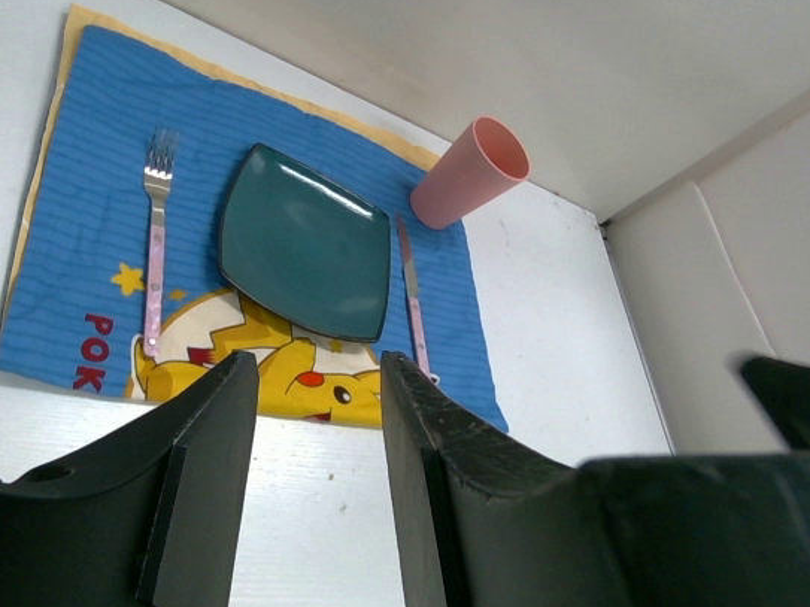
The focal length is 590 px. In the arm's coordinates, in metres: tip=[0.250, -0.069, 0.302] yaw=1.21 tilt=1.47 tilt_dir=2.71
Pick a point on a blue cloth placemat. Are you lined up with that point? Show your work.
Blue cloth placemat: pixel (103, 124)
Where the gripper would land if lowered vertically: (73, 536)
Offset right in the picture ≈ -0.051 m, after correcting for the viewing angle (in raw pixels, the point is right of the landing spot)
Offset up in the picture ≈ 0.328 m
Picture right, in the arm's axes = (cos(yaw), sin(yaw)) = (cos(1.21), sin(1.21)) = (0.353, 0.936)
Picture up, in the arm's axes = (-sin(yaw), cos(yaw)) = (-0.936, 0.353)
Move = offset right · picture right + offset up · picture up = -0.051 · (0.353, 0.936) + 0.328 · (-0.936, 0.353) = (-0.325, 0.068) m
New position = tip + move = (0.250, -0.069) + (-0.325, 0.068) = (-0.075, -0.001) m
Distance to move = √((-0.325)² + 0.068²) = 0.332 m
Lined up (within 0.02 m)? 0.332 ≥ 0.02, so no
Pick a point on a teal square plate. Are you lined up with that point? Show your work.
Teal square plate: pixel (306, 240)
Where the gripper would land if lowered vertically: (73, 536)
Offset right in the picture ≈ 0.153 m
Offset up in the picture ≈ 0.284 m
Picture right, in the arm's axes = (cos(yaw), sin(yaw)) = (cos(1.21), sin(1.21)) = (0.353, 0.936)
Picture up, in the arm's axes = (-sin(yaw), cos(yaw)) = (-0.936, 0.353)
Move = offset right · picture right + offset up · picture up = 0.153 · (0.353, 0.936) + 0.284 · (-0.936, 0.353) = (-0.212, 0.243) m
New position = tip + move = (0.250, -0.069) + (-0.212, 0.243) = (0.038, 0.174) m
Distance to move = √((-0.212)² + 0.243²) = 0.322 m
Lined up (within 0.02 m)? 0.322 ≥ 0.02, so no
